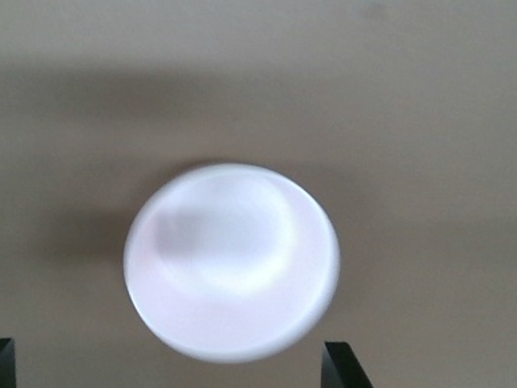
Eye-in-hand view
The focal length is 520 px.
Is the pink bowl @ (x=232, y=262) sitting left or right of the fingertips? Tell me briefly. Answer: My answer: right.
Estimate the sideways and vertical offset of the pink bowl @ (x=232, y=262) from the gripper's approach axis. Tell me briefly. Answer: The gripper should go 0.030 m right and 0.025 m down.
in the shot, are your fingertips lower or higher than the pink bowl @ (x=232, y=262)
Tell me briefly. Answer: In the shot, the fingertips appear lower than the pink bowl @ (x=232, y=262).
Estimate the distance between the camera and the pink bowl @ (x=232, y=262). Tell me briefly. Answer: Depth: 0.347 m.
